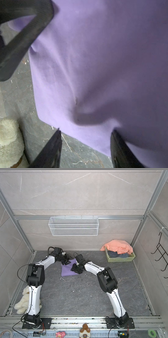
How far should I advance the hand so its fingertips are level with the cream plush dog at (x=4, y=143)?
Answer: About 4.7 inches
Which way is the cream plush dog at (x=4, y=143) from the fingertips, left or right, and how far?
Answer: 8.9 inches left
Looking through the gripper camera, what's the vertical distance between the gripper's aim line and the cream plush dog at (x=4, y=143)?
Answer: 7.8 inches down
